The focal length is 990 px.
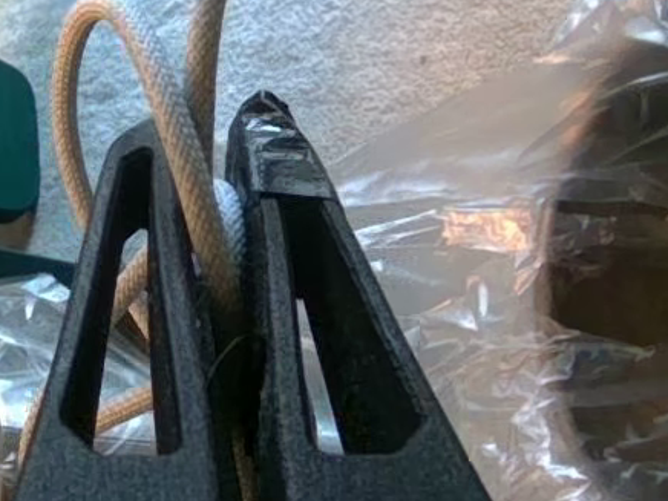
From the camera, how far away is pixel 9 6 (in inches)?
58.30

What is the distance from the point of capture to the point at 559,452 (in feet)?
0.914

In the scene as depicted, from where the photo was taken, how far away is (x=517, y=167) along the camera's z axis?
294mm

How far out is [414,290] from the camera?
0.985 feet

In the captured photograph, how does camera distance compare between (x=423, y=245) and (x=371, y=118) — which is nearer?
(x=423, y=245)

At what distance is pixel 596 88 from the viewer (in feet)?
0.893

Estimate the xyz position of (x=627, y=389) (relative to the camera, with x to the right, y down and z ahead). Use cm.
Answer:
(7.8, 3.8, 29.5)

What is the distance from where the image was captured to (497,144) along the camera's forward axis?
0.293m

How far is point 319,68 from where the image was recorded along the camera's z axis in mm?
881

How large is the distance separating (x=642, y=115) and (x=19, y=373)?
425mm

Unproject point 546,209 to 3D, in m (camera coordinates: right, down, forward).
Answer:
(0.058, -0.012, 0.298)

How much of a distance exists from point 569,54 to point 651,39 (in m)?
0.032

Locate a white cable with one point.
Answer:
(169, 115)

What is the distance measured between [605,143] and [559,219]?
0.028m

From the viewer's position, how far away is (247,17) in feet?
3.198

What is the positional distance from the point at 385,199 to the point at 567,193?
0.164 feet
